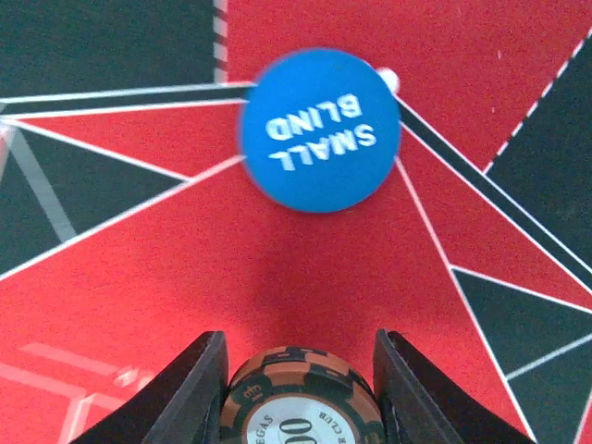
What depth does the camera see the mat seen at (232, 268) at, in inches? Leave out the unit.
4.5
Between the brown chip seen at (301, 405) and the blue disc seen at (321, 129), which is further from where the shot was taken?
blue disc
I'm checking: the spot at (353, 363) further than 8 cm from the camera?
Yes.
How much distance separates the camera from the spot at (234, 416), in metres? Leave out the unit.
0.083
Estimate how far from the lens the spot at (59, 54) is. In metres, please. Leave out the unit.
0.109
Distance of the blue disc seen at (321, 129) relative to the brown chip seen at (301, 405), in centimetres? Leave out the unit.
7.5
